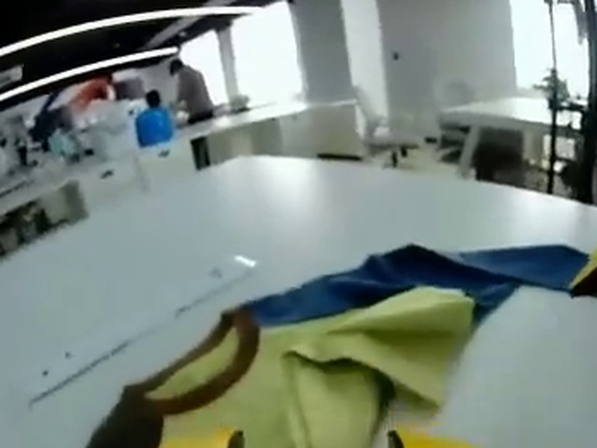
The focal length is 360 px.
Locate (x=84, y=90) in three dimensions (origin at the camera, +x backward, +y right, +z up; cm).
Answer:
(-506.5, -354.0, 236.7)

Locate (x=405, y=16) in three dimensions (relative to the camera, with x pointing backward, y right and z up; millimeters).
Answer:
(-4343, 1428, 2953)

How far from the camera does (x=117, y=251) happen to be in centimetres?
54.7

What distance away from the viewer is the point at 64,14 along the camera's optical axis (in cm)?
340.0

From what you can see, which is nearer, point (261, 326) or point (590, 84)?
point (261, 326)

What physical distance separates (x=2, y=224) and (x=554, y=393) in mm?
4865

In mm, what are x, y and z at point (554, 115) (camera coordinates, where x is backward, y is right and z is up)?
(-1314, 1148, 545)

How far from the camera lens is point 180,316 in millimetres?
347

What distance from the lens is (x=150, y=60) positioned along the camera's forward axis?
591.3 cm

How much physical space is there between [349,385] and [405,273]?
172 mm

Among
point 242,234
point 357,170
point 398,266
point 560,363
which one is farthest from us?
point 357,170

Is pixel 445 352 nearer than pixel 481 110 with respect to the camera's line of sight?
Yes

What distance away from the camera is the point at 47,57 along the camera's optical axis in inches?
174.67

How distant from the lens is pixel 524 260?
342 millimetres

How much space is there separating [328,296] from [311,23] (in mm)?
4527

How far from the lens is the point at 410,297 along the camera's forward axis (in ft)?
0.837

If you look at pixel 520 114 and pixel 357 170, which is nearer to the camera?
pixel 357 170

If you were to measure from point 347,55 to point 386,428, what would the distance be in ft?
14.040

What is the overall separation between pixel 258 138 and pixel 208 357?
2.923 m

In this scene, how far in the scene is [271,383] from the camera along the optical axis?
0.240 meters

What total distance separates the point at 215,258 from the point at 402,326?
0.291 meters

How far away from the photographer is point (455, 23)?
3925 mm

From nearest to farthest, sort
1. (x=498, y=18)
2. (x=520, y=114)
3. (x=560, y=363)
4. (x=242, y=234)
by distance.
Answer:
1. (x=560, y=363)
2. (x=242, y=234)
3. (x=520, y=114)
4. (x=498, y=18)
